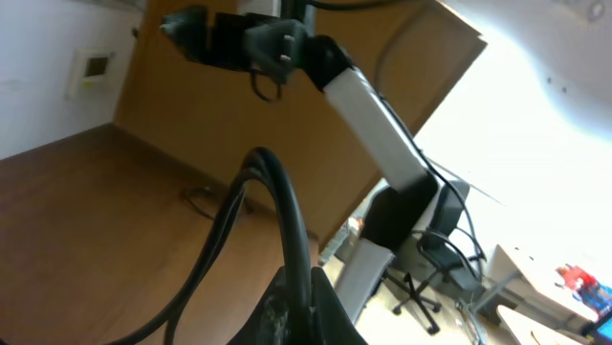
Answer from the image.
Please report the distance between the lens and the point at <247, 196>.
107.5 centimeters

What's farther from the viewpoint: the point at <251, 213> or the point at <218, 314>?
The point at <251, 213>

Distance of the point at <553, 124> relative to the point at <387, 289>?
181.8 centimeters

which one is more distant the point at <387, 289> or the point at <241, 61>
The point at <387, 289>

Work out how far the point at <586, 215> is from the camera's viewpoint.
246.1 centimeters

